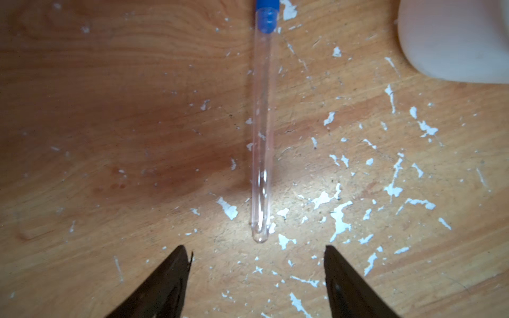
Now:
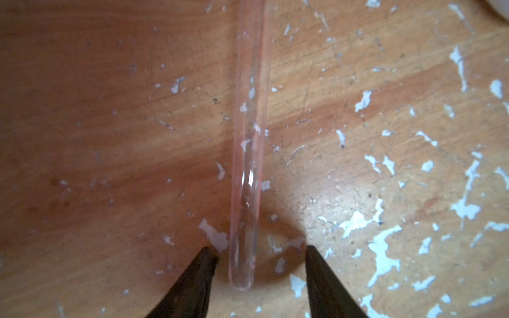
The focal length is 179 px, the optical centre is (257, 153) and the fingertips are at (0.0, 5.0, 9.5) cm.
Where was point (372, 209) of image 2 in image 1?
[334, 190]
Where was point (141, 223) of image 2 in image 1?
[177, 199]
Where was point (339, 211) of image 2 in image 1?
[312, 191]
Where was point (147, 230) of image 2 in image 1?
[181, 204]
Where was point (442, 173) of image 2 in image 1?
[378, 166]
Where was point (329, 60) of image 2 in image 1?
[307, 91]
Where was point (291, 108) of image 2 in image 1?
[281, 122]
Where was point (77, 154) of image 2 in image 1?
[132, 151]
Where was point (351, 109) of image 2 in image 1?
[321, 123]
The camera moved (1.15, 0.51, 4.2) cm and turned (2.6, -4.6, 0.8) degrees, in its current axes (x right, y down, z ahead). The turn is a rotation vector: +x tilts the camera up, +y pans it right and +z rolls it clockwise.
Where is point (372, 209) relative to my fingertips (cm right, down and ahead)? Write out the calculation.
In image 1: (334, 190)
Lens distortion: small
With the camera's turn undone = (334, 190) rotated by (-2.6, 4.6, -0.8) degrees = (353, 199)
Disparity in x = 353 - 372 = -19 px
Pixels from centre = 353 - 257 = 96 px
Depth = (focal length * move right - pixels from centre * move ahead) / disparity = (179 * 1.15 - 96 * 4.2) / (-19) = (205.85 - 403.2) / (-19) = -197.35 / (-19) = 10.4 cm
Right of the camera ~ 6.7 cm
Down from the camera ~ 3.0 cm
Offset = (right, down, depth) - fingertips = (6.7, 3.0, 10.4) - (0.0, 5.0, 9.5) = (6.7, -2.0, 0.9) cm
If I closed now, would that point be between the fingertips? no
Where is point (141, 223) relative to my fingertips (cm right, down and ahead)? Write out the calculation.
In image 1: (177, 199)
Lens distortion: small
With the camera's turn undone = (177, 199) rotated by (-2.6, 4.6, -0.8) degrees = (193, 207)
Disparity in x = 193 - 141 = 52 px
Pixels from centre = 193 - 257 = -64 px
Depth = (focal length * move right - pixels from centre * move ahead) / disparity = (179 * 1.15 - (-64) * 4.2) / 52 = (205.85 - (-268.8)) / 52 = 474.65 / 52 = 9.1 cm
Right of the camera ~ -5.9 cm
Down from the camera ~ 3.3 cm
Offset = (right, down, depth) - fingertips = (-5.9, 3.3, 9.1) - (0.0, 5.0, 9.5) = (-5.9, -1.7, -0.4) cm
If I closed now, would that point be between the fingertips? no
